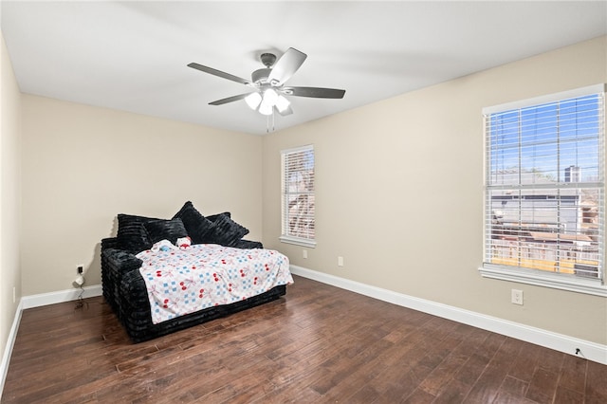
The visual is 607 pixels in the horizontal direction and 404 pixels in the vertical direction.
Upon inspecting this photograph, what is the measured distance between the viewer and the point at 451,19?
1987 mm

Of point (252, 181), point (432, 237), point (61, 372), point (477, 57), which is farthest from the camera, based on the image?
point (252, 181)

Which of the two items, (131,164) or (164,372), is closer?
(164,372)

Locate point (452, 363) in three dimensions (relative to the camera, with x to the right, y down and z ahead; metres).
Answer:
(1.16, 1.25, 2.22)

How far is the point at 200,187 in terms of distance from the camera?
484 centimetres

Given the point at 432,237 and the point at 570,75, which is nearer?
the point at 570,75

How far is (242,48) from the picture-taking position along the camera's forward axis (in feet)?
7.73

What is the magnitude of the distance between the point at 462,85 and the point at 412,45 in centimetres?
99

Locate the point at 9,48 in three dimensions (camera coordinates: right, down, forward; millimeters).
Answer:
(-2413, -1255, 2357)

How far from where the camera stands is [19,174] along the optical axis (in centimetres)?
317

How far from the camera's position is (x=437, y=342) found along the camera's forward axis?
255cm

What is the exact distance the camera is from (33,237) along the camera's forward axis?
3.42 m

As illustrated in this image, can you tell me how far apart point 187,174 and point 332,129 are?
7.99 ft

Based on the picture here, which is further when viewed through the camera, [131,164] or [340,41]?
[131,164]

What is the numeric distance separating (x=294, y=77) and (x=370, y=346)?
8.63 ft

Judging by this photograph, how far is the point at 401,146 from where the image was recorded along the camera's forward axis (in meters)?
3.46

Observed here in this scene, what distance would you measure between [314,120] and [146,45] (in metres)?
2.64

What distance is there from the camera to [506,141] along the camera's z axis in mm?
2713

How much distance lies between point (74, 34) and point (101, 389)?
8.33 feet

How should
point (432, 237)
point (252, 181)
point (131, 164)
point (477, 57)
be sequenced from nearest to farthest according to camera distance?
1. point (477, 57)
2. point (432, 237)
3. point (131, 164)
4. point (252, 181)

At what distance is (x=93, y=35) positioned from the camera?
7.12 ft

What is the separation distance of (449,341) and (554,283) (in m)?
1.00

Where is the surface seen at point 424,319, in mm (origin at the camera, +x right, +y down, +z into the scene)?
(1282, 1242, 3051)
